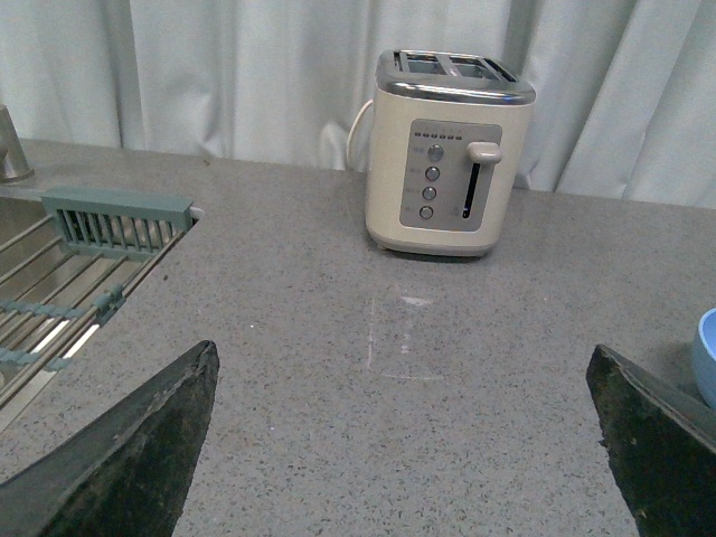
Measured from the camera, the closer of pixel column 154, row 436 and the toaster located at column 448, row 151 is pixel column 154, row 436.
Measured point to point, pixel column 636, row 66 and the toaster located at column 448, row 151 are 34.7 cm apart.
The Euclidean distance from pixel column 184, row 361 to pixel column 543, row 243 measures 54.3 cm.
The depth gap between pixel column 184, row 361 and the farther pixel column 336, row 187 is 58.1 cm.
